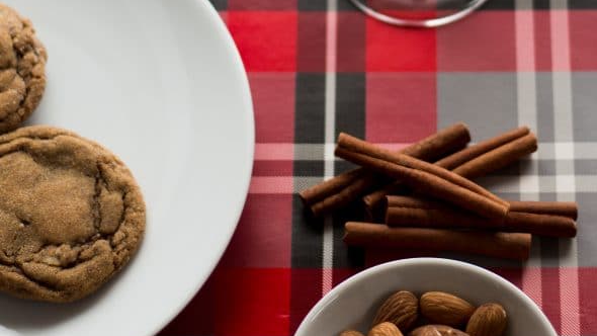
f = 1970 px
[request] The cinnamon stick at (473, 222) — real length? I need it in cm. No need to be exact.
[reply] 7
[request] Need the pile of cinnamon sticks at (439, 195)'s length. I need it in cm. No need to be exact.
[reply] 10
